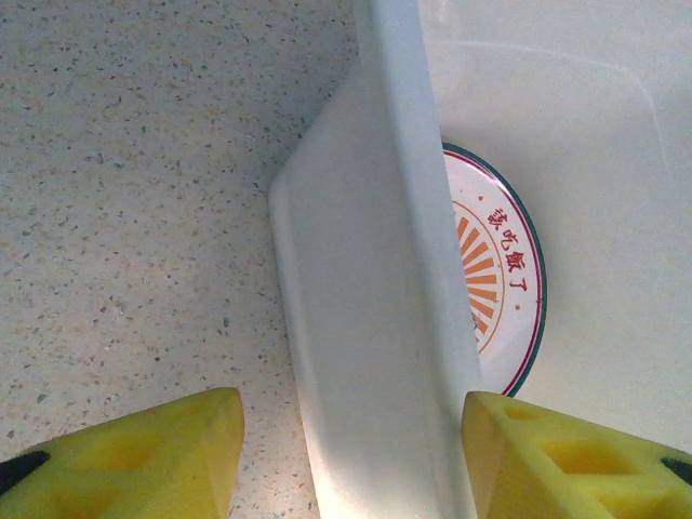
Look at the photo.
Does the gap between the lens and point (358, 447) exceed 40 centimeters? nope
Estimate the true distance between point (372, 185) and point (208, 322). about 14.8 centimeters
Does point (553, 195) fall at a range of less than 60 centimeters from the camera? yep
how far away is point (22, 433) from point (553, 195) about 34.2 centimeters
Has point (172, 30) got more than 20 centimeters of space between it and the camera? yep
